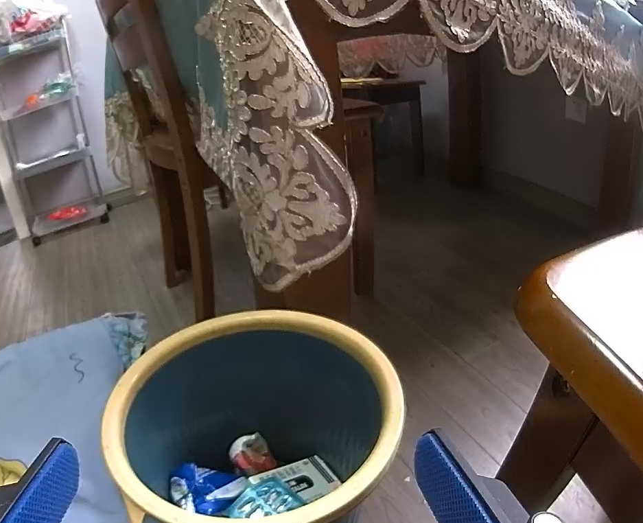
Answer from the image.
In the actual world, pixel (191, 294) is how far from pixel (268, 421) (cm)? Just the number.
59.8
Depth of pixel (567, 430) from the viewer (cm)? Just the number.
19.0
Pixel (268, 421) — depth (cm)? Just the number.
48.8
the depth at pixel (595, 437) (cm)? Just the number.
17.2
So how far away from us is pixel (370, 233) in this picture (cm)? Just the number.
91.9
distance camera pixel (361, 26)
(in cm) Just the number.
38.8
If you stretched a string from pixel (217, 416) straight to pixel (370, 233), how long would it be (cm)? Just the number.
56.8
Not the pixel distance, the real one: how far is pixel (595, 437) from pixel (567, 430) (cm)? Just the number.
2.0
